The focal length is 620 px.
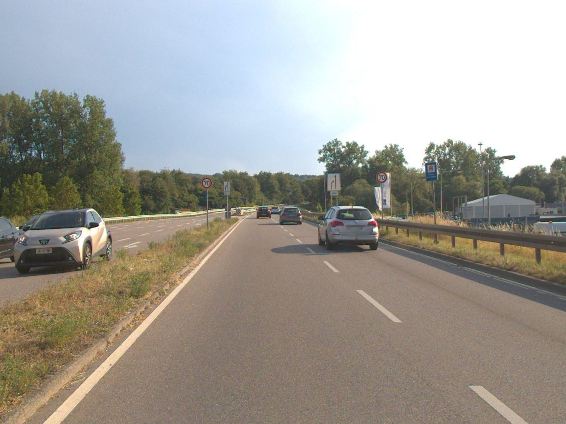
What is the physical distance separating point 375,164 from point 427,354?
27201 millimetres

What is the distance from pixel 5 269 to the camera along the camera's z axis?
17492 millimetres

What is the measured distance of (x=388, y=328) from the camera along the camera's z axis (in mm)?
7809

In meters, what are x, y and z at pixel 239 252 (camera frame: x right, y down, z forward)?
(-1.42, 1.30, 20.53)

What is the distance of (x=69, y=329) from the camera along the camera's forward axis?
619 centimetres

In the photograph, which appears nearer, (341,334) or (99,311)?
(341,334)

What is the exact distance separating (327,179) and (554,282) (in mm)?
47887

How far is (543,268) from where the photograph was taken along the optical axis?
12.9 meters

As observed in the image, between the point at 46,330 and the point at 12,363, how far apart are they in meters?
0.76

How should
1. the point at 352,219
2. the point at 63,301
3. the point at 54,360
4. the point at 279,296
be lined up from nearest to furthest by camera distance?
the point at 54,360
the point at 63,301
the point at 279,296
the point at 352,219

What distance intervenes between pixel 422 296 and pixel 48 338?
6396mm

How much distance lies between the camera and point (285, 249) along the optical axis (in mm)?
22245

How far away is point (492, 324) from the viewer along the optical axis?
8.11m

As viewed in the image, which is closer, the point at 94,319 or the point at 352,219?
the point at 94,319

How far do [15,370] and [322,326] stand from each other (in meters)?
4.09

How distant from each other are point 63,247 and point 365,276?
7351 millimetres

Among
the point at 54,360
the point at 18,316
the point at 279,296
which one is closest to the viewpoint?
the point at 54,360

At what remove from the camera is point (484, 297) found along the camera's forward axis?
10.6 metres

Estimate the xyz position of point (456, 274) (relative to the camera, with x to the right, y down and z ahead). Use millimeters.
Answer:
(3949, 1355, 14257)

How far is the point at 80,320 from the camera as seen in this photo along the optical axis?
678 cm

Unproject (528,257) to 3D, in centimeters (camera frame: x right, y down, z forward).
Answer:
(657, 115, 1672)

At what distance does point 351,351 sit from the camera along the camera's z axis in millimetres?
6693

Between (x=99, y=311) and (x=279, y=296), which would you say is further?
(x=279, y=296)
